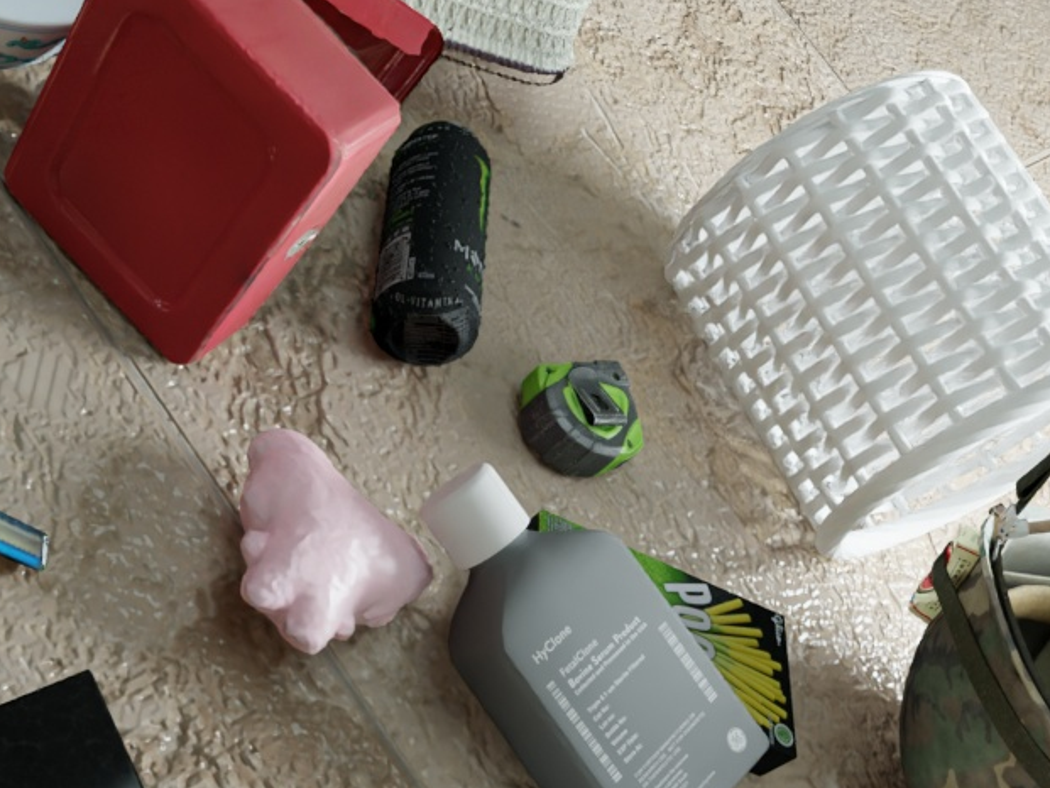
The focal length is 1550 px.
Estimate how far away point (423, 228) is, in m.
0.74
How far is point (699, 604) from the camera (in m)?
0.72
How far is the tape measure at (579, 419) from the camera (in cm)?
78.1
